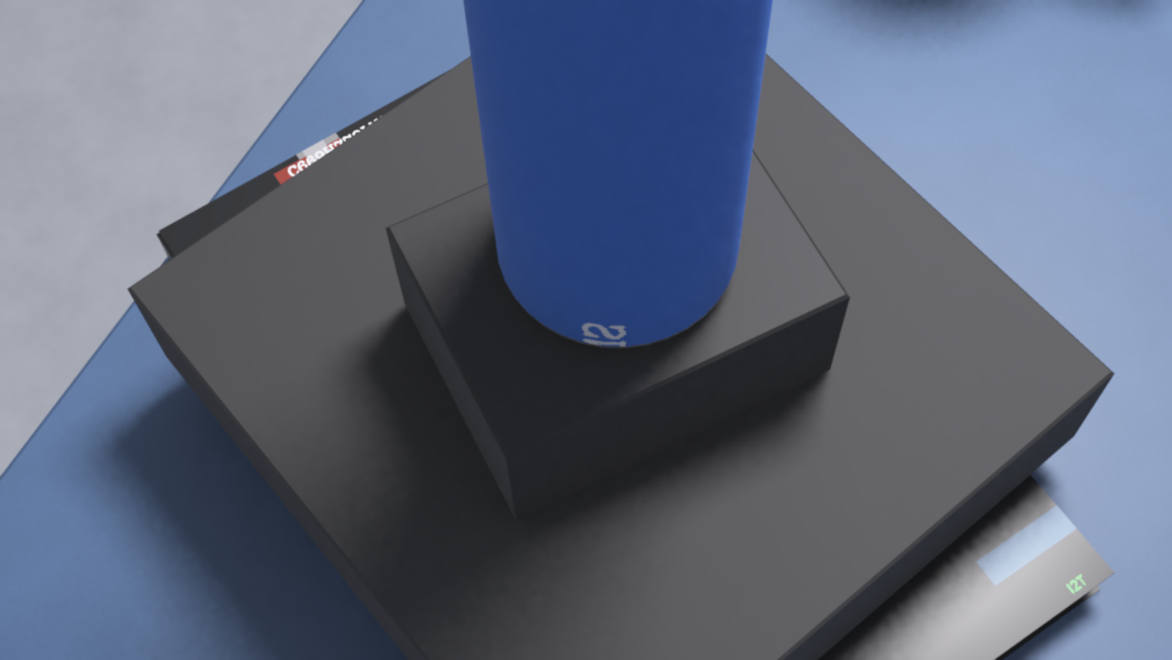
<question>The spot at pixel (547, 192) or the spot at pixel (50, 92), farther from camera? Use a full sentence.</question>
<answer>Between the spot at pixel (547, 192) and the spot at pixel (50, 92), the more distant from the lens is the spot at pixel (50, 92).</answer>
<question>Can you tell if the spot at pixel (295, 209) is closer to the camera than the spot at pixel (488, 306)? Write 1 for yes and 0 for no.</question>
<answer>0</answer>
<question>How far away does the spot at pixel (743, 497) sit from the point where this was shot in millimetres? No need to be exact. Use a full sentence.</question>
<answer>Measured from the camera, the spot at pixel (743, 497) is 377 mm away.</answer>
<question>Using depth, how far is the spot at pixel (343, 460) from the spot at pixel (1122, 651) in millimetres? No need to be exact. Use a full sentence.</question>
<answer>Going straight from the spot at pixel (343, 460) to the spot at pixel (1122, 651) covers 202 mm.</answer>
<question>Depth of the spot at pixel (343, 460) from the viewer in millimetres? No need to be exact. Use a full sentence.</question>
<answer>The distance from the camera to the spot at pixel (343, 460) comes out to 383 mm.</answer>
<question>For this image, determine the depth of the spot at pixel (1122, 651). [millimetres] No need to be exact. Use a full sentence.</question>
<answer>The range from the camera to the spot at pixel (1122, 651) is 415 mm.</answer>
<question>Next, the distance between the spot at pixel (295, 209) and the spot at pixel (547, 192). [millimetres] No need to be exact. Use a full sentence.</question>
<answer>Measured in 3D, the distance from the spot at pixel (295, 209) to the spot at pixel (547, 192) is 135 mm.</answer>
